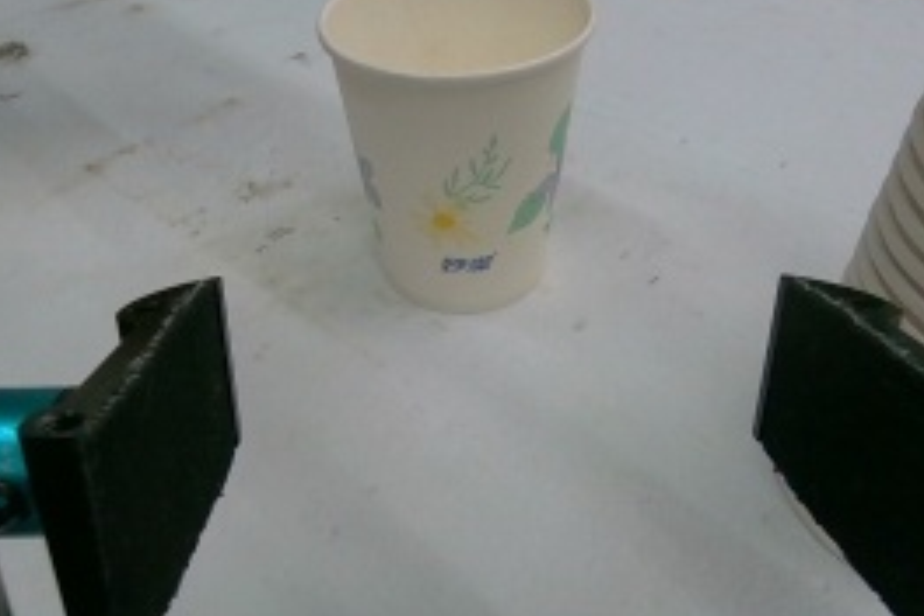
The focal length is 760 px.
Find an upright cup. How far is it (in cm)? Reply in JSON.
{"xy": [460, 134], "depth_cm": 18.3}
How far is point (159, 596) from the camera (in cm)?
8.5
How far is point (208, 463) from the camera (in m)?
0.101
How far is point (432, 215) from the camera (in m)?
0.204
